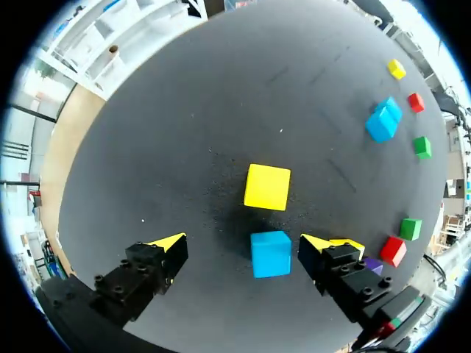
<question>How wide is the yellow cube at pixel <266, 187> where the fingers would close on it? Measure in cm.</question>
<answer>3.1cm.</answer>
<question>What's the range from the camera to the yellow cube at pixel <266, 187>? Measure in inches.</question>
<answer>4.3in.</answer>
